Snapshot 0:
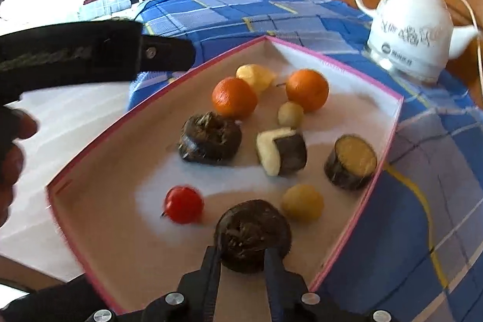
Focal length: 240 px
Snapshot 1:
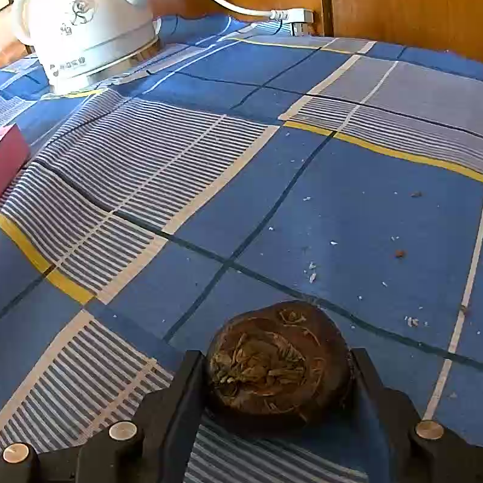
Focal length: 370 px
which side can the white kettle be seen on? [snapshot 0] Right.
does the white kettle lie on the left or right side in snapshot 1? Left.
